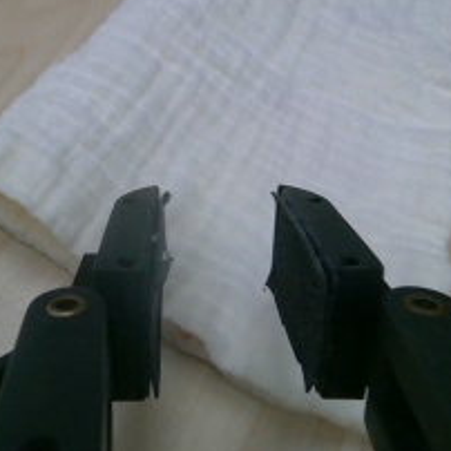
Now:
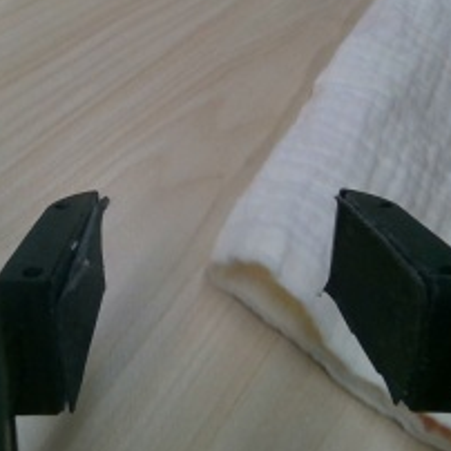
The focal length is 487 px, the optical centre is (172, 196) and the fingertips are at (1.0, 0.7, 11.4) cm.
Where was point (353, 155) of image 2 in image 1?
[126, 60]
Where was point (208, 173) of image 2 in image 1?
[9, 47]
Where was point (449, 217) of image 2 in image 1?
[248, 121]
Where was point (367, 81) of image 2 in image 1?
out of view
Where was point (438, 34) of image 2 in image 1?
out of view
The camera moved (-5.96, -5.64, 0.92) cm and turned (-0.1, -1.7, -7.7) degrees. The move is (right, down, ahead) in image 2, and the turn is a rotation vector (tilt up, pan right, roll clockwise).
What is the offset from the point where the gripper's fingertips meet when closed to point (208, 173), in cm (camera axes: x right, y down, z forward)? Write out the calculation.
Same point in image 1: (9, 47)
Lens distortion: small
Without the rotation = (9, 47) rotated by (0.1, 1.7, 7.7) degrees = (46, 28)
Disparity in x = 46 - 208 = -162 px
Pixels from centre = 46 - 172 = -126 px
Depth = (focal length * move right - pixels from centre * move ahead) / disparity = (487 * (-5.96) - (-126) * 0.92) / (-162) = (-2902.52 - (-115.92)) / (-162) = -2786.6 / (-162) = 17.2 cm
Right of the camera = (x - centre x) * depth / focal length = (208 - 172) * 17.2 / 487 = 1.3 cm
Down from the camera = (y - centre y) * depth / focal length = (173 - 196) * 17.2 / 487 = -0.8 cm
From the fingertips = (right, down, depth) - fingertips = (1.3, -0.8, 17.2) - (1.0, 0.7, 11.4) = (0.3, -1.5, 5.8) cm
Between the fingers? no
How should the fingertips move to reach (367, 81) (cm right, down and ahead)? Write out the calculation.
Same point in image 1: out of view, so can't triangulate
Depth by eye ~ 20.6 cm
Right of the camera = (x - centre x) * depth / focal length = (367 - 172) * 20.6 / 487 = 8.2 cm
Down from the camera = (y - centre y) * depth / focal length = (81 - 196) * 20.6 / 487 = -4.9 cm
From the fingertips = (right, down, depth) - fingertips = (8.2, -4.9, 20.6) - (1.0, 0.7, 11.4) = (7.2, -5.6, 9.2) cm
Between the fingers? no
